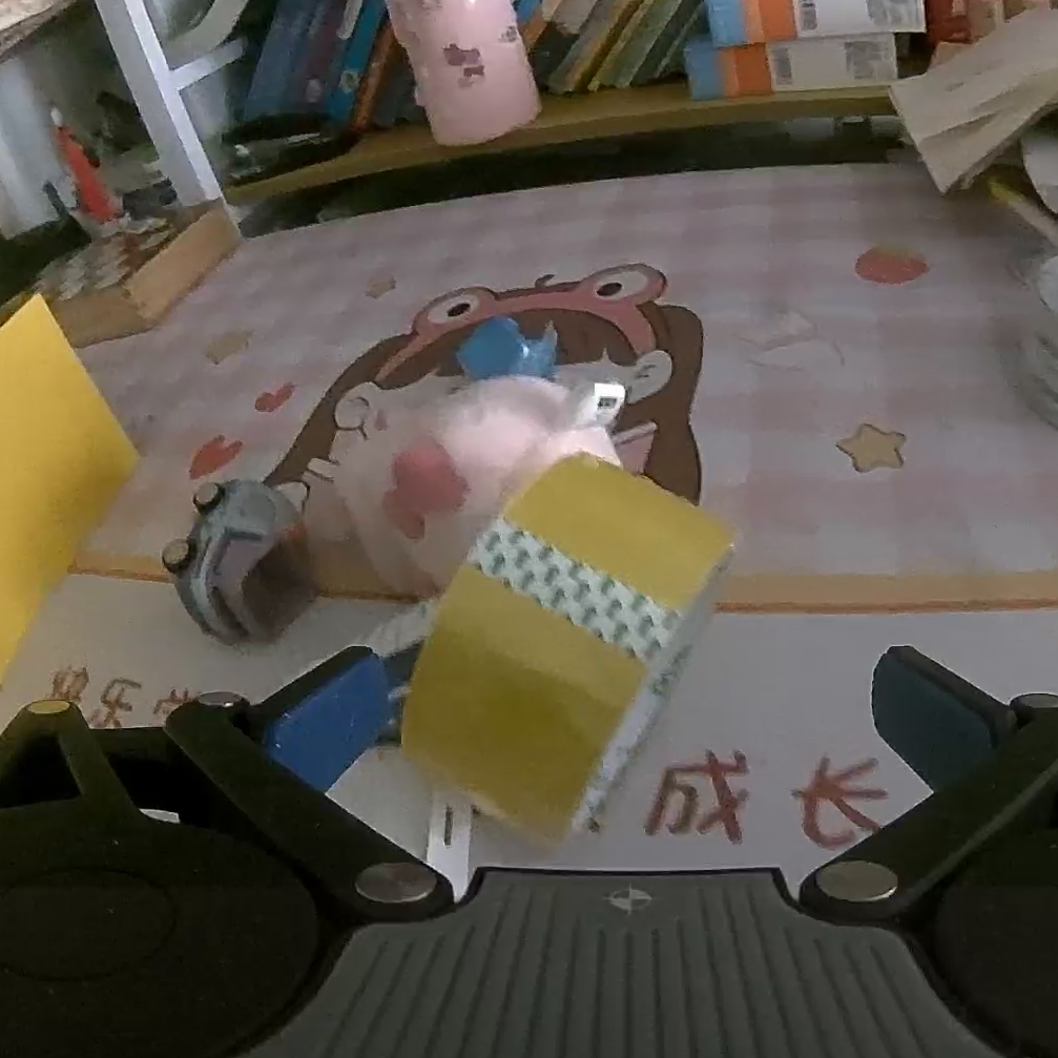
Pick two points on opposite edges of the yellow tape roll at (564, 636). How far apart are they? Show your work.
Real size ≈ 8.0 cm
Edge pixels: (475, 803), (638, 477)
Size in the image = sqrt((638 - 475)^2 + (803 - 477)^2) = 364 px
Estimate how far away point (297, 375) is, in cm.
41.4
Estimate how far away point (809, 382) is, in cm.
31.6
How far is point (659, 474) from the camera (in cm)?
29.5
